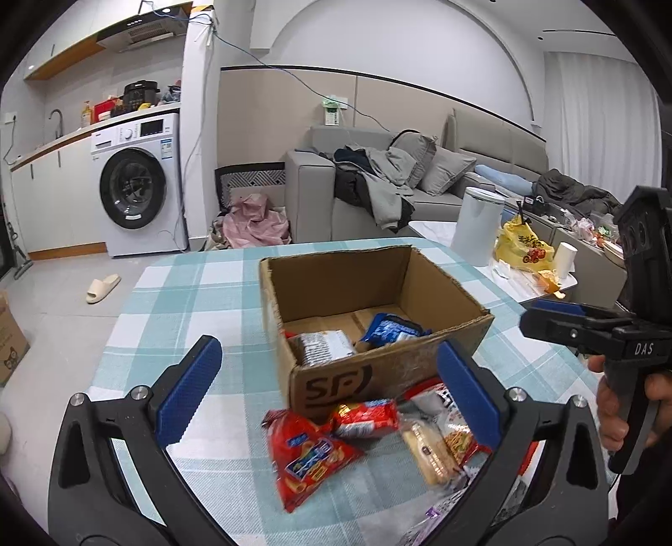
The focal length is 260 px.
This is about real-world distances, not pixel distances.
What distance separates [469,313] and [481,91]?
3.362 metres

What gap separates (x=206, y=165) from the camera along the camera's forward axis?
154.3cm

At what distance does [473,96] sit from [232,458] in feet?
11.552

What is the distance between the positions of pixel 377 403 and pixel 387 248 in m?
0.231

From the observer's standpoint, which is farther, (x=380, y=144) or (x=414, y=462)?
(x=380, y=144)

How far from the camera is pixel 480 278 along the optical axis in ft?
1.827

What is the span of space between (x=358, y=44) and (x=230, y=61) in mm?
1188

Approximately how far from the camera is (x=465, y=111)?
2.282 meters

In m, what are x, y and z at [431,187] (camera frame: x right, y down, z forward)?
(0.827, -0.606, 1.913)

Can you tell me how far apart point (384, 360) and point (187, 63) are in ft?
5.737

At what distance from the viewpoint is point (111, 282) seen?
121.5cm

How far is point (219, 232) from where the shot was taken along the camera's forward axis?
64.32 inches

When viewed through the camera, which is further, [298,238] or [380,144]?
[380,144]

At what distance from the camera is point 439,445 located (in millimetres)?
194

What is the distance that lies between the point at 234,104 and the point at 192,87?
765 mm

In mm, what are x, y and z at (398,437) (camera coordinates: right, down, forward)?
(81, 202, 243)

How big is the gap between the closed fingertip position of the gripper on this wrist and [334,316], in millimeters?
290

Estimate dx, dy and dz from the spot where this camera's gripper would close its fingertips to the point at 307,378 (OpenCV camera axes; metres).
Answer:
(-0.017, 0.060, 0.067)

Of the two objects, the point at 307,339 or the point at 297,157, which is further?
the point at 297,157

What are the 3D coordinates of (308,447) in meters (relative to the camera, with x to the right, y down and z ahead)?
(-0.017, 0.158, 0.181)

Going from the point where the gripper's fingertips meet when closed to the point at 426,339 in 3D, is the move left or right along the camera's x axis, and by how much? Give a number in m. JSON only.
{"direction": "right", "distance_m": 0.093}

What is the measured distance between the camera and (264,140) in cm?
203.2

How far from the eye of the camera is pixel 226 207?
213.5 cm

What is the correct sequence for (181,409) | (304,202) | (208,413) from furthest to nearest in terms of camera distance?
(304,202) → (208,413) → (181,409)

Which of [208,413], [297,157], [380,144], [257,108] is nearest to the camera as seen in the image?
[208,413]

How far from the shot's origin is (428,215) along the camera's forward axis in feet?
5.723

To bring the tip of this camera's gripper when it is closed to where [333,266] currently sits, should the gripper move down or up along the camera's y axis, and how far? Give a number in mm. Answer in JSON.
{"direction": "up", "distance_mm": 31}
